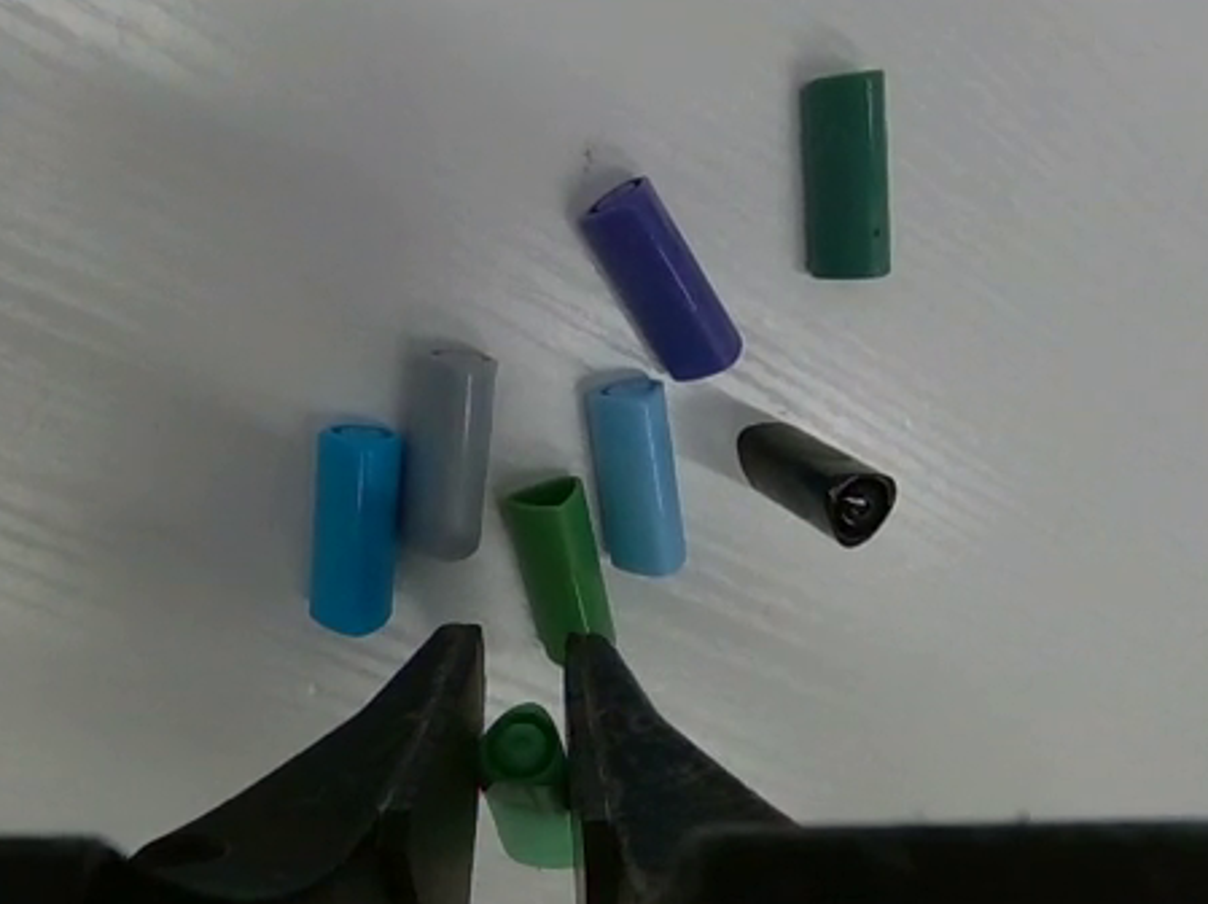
breadth of the loose caps - 1.3 cm
closest to lens, the loose caps or the green cap - The green cap
one of the loose caps longest dimension - 3.3 cm
